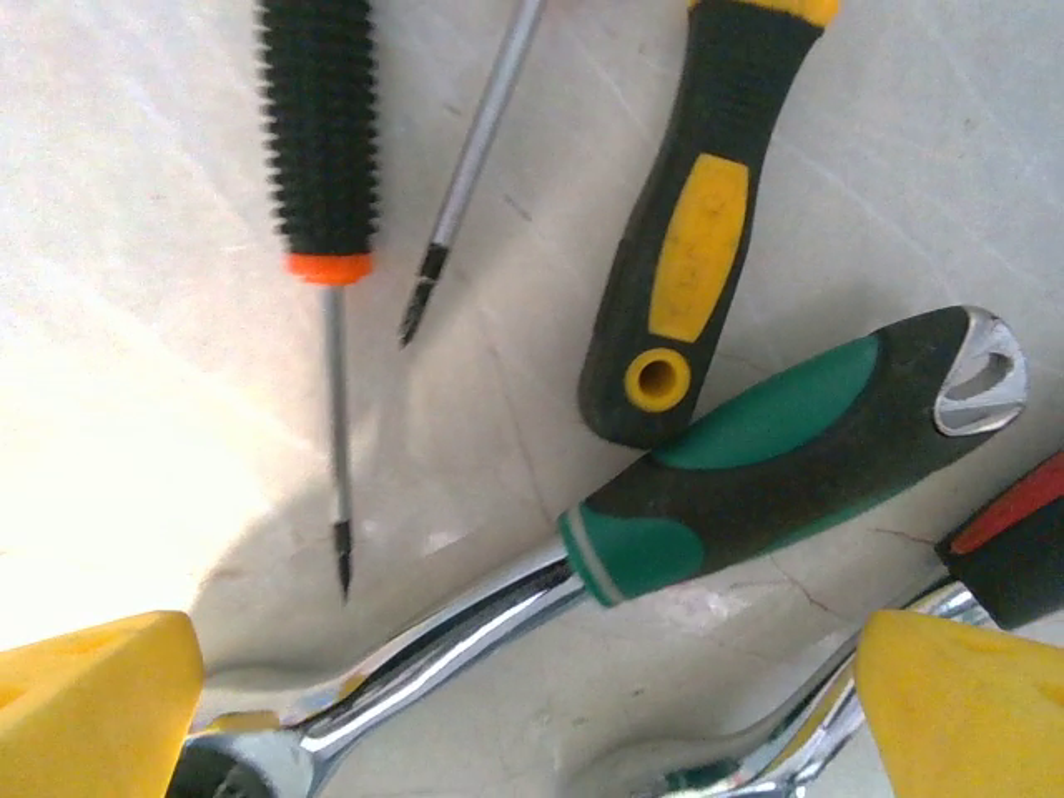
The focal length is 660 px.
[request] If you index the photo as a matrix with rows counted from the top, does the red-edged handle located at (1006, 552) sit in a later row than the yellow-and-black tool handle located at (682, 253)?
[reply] Yes
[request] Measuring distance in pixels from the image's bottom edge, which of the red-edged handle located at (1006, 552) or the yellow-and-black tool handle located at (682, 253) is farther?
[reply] The yellow-and-black tool handle
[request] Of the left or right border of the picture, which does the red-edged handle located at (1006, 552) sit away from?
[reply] Left
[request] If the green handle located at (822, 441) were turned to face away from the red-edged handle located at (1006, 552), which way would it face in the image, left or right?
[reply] Left
